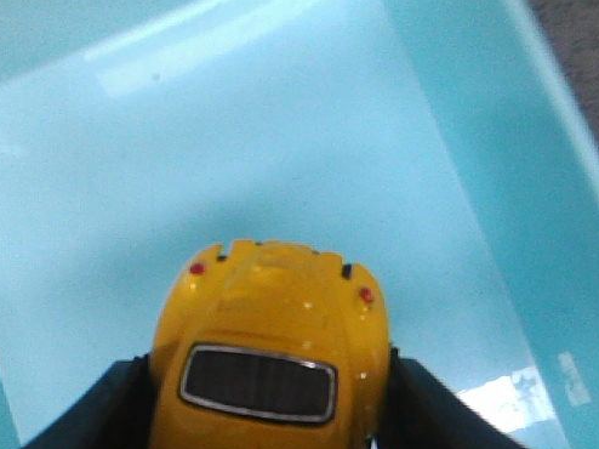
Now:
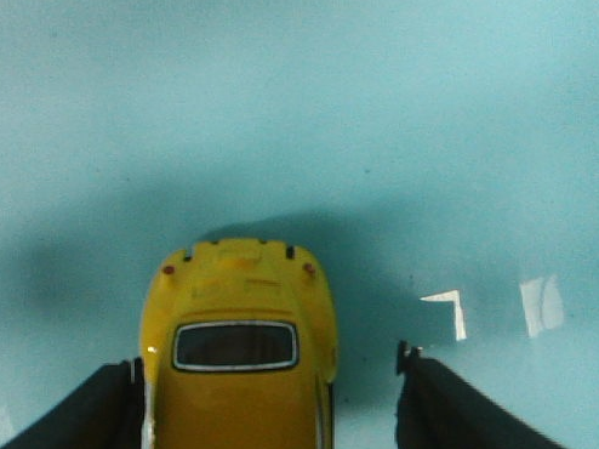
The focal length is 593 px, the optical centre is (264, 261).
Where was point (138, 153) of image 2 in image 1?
[163, 222]
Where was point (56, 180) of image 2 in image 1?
[119, 244]
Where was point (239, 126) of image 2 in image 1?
[218, 198]
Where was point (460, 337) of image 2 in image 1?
hidden
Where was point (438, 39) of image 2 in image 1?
[322, 132]
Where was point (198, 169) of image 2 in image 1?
[197, 225]
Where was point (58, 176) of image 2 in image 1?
[120, 241]
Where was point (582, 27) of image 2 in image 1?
[404, 112]
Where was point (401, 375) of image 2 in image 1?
hidden
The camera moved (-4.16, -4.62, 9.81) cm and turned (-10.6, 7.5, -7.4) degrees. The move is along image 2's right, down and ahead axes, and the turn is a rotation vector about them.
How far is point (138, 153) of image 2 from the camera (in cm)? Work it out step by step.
Match in image 1: (163, 222)
Lens distortion: small
With the camera's turn undone = (163, 222) rotated by (10.6, -7.5, 7.4) degrees = (90, 87)
Disparity in y = 87 - 153 = -66 px
Pixels from centre = 87 - 261 = -174 px
Depth = (focal length * move down - pixels from centre * move ahead) / disparity = (593 * (-4.62) - (-174) * 9.81) / (-66) = (-2739.66 - (-1706.94)) / (-66) = -1032.72 / (-66) = 15.6 cm
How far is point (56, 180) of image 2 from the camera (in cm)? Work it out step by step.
Match in image 1: (119, 244)
Lens distortion: small
With the camera's turn undone = (119, 244) rotated by (10.6, -7.5, 7.4) degrees = (39, 104)
Disparity in y = 104 - 180 = -76 px
Pixels from centre = 104 - 261 = -157 px
Depth = (focal length * move down - pixels from centre * move ahead) / disparity = (593 * (-4.62) - (-157) * 9.81) / (-76) = (-2739.66 - (-1540.17)) / (-76) = -1199.49 / (-76) = 15.8 cm
